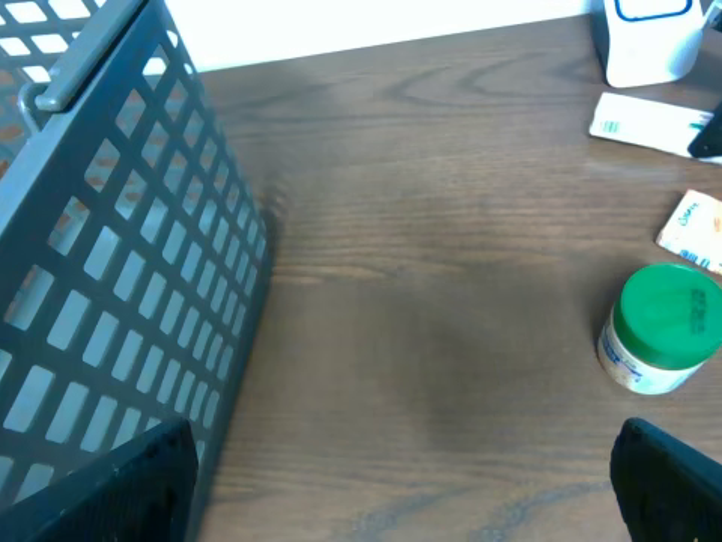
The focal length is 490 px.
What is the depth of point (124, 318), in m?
0.26
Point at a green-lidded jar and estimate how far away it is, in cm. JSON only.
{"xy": [665, 330], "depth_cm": 29.6}
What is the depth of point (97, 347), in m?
0.24
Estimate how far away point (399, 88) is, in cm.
57.7
